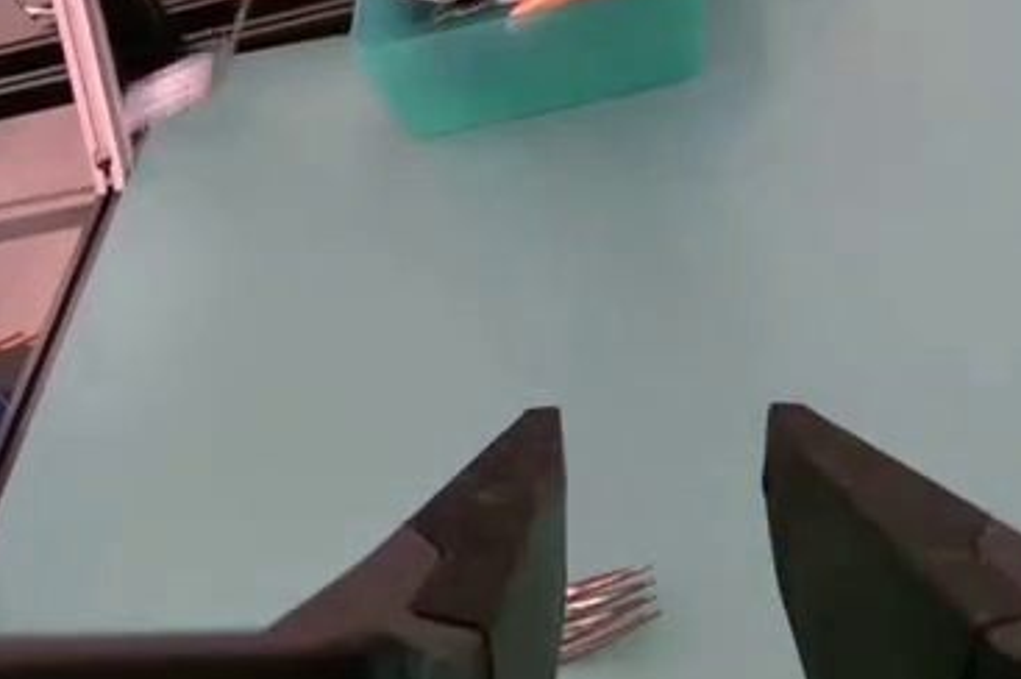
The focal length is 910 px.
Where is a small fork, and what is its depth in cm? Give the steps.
Location: (613, 605)
Edges: (589, 576), (615, 640)
Apparent size = √((615 − 589)² + (640 − 576)²) = 69 px
Physical size ≈ 2.4 cm
Depth = focal length × physical size / apparent size = 910 × 2.4 / 69 = 31.7 cm
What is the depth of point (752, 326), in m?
0.38
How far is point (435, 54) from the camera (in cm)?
46.8
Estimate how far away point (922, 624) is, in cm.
6.7
